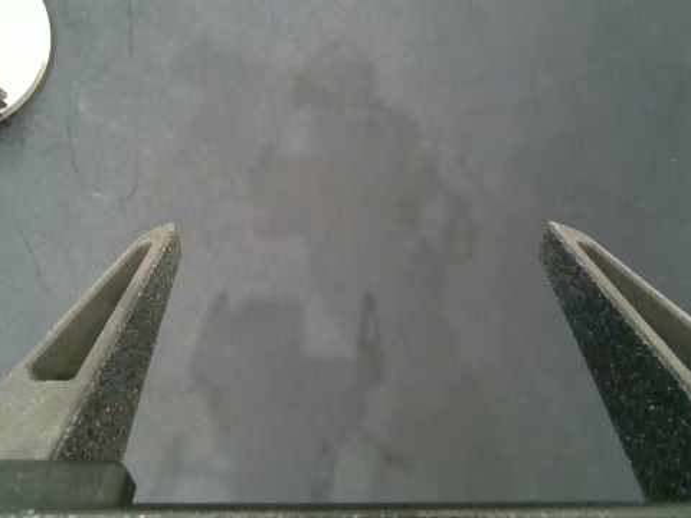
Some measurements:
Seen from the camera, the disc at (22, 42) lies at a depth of 30.1 centimetres.
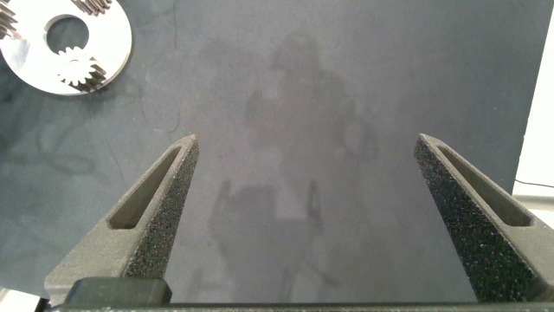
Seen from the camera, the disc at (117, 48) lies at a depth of 33.0 centimetres.
